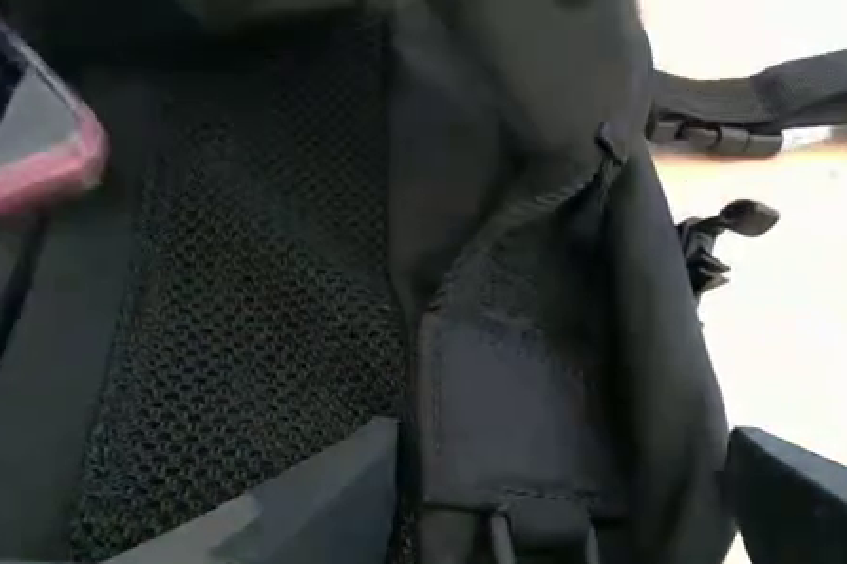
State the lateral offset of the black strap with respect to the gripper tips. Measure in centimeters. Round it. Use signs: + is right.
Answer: 7
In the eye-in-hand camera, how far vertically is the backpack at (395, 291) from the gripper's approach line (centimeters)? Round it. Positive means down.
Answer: -2
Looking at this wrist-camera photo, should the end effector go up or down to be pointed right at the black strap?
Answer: up
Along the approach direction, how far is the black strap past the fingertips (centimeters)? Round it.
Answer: 14
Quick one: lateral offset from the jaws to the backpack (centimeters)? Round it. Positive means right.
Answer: -3
